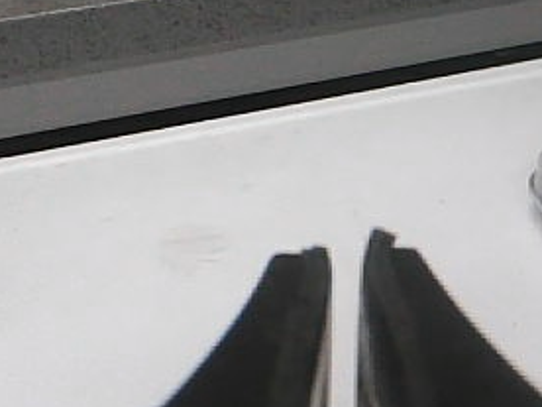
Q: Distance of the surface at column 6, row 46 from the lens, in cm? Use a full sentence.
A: The camera is separated from the surface at column 6, row 46 by 59.7 centimetres.
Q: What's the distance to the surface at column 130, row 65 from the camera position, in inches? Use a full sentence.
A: The surface at column 130, row 65 sits 24.5 inches from the camera.
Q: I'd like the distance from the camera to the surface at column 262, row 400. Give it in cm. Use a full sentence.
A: The depth of the surface at column 262, row 400 is 8.2 centimetres.
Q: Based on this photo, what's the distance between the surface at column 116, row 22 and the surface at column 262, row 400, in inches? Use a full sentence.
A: The 3D distance between the surface at column 116, row 22 and the surface at column 262, row 400 comes to 21.3 inches.
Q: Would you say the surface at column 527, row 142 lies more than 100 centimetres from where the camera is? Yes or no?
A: No
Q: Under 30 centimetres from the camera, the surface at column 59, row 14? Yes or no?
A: No
